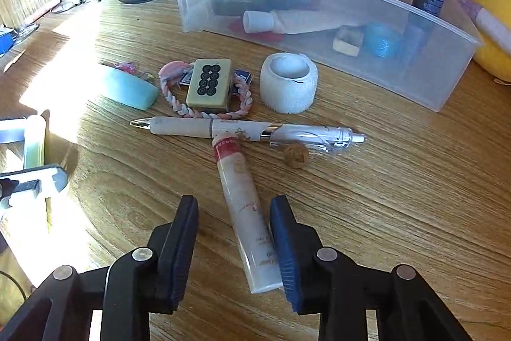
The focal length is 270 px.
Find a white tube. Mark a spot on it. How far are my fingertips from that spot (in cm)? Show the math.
Where the fingertips would meet: pixel (233, 212), depth ≈ 12.9 cm
White tube: pixel (247, 219), depth ≈ 11.3 cm
Forward = object depth - fingertip depth = 11.3 - 12.9 = -1.6 cm
Right of the fingertips ≈ 0.6 cm
Down from the fingertips ≈ -0.1 cm
Straight-line distance = √(forward² + right² + down²) = √((-1.6)² + 0.6² + (-0.1)²) = 1.7 cm
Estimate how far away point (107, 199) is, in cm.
13.7
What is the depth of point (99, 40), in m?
0.265
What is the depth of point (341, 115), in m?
0.171
